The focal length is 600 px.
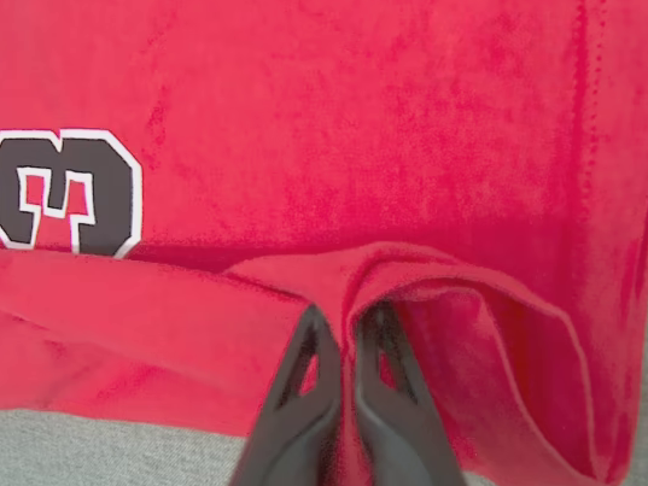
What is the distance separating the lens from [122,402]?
0.614 ft

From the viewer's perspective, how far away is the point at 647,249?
0.383 feet

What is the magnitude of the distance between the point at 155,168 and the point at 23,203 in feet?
0.192

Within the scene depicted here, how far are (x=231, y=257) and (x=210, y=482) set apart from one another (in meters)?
0.072

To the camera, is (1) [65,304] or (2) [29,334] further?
(2) [29,334]

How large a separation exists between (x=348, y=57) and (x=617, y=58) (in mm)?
61

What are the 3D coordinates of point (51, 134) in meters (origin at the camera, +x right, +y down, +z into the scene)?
(-0.088, -0.035, 0.196)

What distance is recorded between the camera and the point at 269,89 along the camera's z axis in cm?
15.8

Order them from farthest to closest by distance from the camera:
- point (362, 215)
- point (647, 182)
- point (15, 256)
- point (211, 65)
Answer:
point (15, 256)
point (211, 65)
point (362, 215)
point (647, 182)

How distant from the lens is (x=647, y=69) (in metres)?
0.117

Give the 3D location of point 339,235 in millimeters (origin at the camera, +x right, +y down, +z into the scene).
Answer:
(4, -2, 148)

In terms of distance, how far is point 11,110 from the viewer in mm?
205

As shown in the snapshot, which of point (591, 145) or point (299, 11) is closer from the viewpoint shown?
point (591, 145)

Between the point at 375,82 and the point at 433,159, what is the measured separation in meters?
0.024

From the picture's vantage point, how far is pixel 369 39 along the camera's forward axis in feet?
0.474

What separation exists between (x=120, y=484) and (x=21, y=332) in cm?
6.1

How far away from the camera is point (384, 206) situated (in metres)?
0.142

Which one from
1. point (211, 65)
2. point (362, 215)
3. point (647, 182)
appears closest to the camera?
point (647, 182)

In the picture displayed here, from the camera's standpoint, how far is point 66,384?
0.645 feet

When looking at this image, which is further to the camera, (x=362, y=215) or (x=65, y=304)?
(x=65, y=304)

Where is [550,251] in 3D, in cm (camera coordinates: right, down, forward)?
(4.8, 0.2, 12.4)

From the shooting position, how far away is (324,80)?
0.150m

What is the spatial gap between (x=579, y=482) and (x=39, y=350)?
0.168 metres
